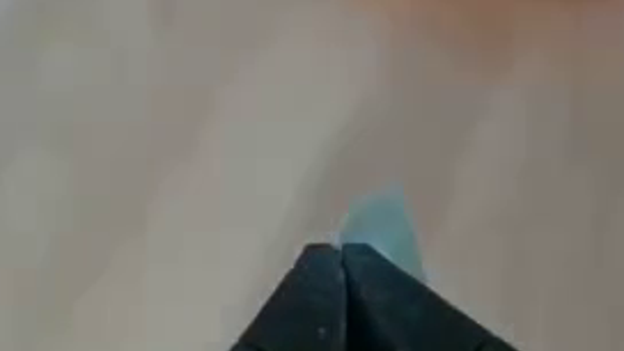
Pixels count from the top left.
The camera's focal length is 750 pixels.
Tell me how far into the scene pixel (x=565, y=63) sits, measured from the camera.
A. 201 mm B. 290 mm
B
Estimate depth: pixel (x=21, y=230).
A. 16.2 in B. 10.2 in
B
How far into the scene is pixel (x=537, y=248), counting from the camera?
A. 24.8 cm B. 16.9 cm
A
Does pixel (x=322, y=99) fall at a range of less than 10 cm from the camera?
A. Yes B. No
B
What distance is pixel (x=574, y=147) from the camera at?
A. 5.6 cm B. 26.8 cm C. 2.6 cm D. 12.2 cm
B
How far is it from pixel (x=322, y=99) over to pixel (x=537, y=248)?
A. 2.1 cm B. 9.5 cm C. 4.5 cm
B
